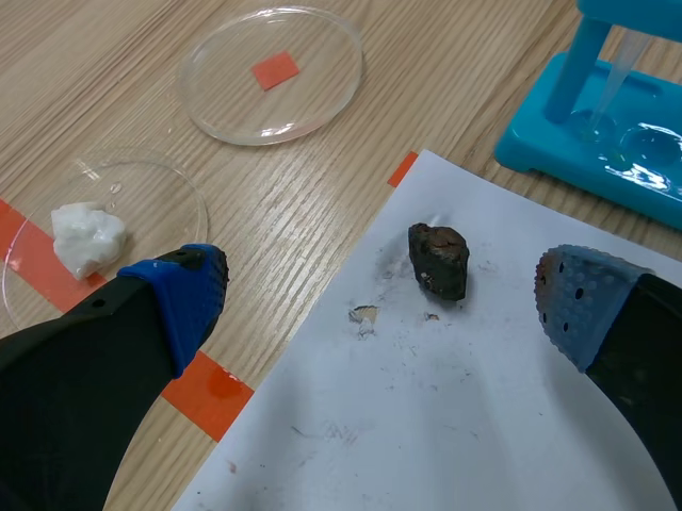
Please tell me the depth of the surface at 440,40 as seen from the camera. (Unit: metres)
0.204m

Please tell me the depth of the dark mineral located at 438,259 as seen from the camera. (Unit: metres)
0.134m

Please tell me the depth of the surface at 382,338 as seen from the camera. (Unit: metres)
0.146m

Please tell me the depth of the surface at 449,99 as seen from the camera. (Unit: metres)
0.187m

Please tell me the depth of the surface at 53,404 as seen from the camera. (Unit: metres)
0.064m

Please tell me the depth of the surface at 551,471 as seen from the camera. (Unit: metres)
0.122m

